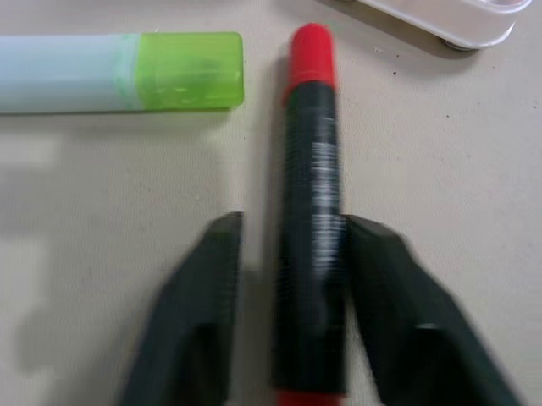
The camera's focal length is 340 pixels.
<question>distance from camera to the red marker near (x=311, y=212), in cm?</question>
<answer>About 9.7 cm.</answer>
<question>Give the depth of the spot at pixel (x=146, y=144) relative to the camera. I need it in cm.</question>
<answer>About 11.6 cm.</answer>
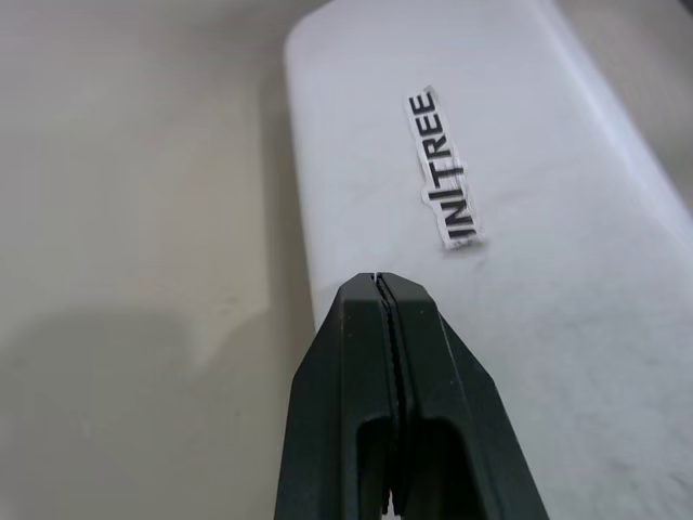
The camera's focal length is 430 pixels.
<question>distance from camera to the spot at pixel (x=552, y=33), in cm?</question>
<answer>About 11.0 cm.</answer>
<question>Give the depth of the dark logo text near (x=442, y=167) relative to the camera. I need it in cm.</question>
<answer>About 11.1 cm.</answer>
